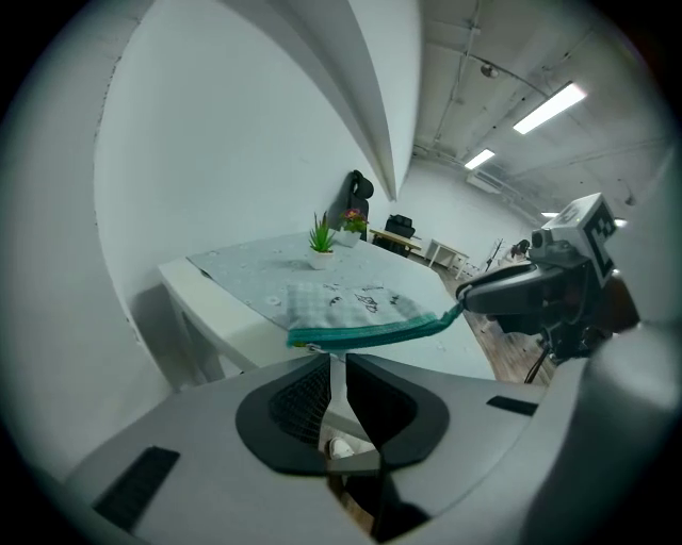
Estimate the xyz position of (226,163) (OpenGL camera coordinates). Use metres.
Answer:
(-0.265, 0.256, -0.282)

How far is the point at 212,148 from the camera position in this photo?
0.234 metres

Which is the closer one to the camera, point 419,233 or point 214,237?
point 214,237

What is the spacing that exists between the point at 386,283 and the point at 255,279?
32.1cm

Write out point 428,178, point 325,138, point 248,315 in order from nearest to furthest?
point 248,315 < point 325,138 < point 428,178

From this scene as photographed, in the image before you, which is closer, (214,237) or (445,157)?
(214,237)

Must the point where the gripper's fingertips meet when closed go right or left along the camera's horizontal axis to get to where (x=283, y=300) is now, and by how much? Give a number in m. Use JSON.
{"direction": "left", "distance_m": 0.099}

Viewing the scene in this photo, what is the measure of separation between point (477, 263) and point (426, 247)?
71.16 inches

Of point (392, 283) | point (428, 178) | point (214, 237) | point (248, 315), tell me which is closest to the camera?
point (248, 315)

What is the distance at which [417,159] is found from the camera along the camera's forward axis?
4.000 meters

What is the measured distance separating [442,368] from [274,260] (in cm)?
39.6

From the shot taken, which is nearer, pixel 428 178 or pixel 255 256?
pixel 255 256

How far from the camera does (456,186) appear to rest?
3.881m

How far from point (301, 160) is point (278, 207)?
0.203 metres

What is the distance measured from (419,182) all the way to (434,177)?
0.502 meters

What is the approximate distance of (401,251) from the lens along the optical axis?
235.6 cm

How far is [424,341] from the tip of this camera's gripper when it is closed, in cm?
20.8

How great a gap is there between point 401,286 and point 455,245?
5.263 metres

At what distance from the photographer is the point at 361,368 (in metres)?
0.083

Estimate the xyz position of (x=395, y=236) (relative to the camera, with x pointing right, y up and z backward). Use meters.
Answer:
(0.694, 0.464, -1.945)

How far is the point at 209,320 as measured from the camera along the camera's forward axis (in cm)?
16.5

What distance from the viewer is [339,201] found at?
1.019m

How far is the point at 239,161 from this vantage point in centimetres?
30.9

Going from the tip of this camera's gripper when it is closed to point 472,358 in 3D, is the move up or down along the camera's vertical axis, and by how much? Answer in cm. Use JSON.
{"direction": "down", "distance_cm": 10.8}

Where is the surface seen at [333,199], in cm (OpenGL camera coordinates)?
(-4.8, 44.4, -91.2)

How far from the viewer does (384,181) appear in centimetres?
225.6

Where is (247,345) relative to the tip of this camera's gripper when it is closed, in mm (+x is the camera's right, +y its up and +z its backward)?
(-113, -28, -48)
